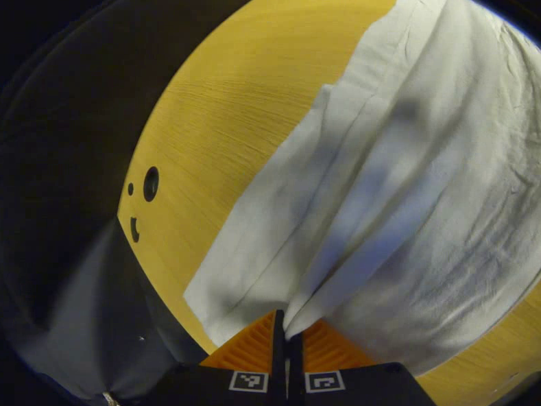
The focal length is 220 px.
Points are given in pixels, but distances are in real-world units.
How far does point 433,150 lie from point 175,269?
280 millimetres

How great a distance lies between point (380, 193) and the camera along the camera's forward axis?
10.8 centimetres

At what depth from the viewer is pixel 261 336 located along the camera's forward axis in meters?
0.097

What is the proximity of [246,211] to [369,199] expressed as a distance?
0.095 m

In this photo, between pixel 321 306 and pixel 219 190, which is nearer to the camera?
pixel 321 306

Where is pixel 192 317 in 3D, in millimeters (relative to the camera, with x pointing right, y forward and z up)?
(-95, 214, -149)

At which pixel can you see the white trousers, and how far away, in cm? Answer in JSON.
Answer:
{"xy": [412, 193], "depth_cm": 9.5}

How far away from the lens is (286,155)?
156 millimetres

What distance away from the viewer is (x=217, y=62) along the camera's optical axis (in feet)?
0.805

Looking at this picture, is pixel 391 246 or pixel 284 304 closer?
pixel 391 246

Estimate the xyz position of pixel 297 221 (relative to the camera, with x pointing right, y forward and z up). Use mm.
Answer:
(18, 143, -14)

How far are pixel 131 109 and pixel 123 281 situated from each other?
0.412m

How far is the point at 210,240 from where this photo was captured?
0.201 m

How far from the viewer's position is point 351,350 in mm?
78

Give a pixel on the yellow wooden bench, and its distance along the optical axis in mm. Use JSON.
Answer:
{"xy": [221, 124], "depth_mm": 211}

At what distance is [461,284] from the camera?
7.6 cm

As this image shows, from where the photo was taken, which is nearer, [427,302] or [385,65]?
[427,302]

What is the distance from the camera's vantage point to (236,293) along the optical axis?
0.166 meters

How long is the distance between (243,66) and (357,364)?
0.307 meters
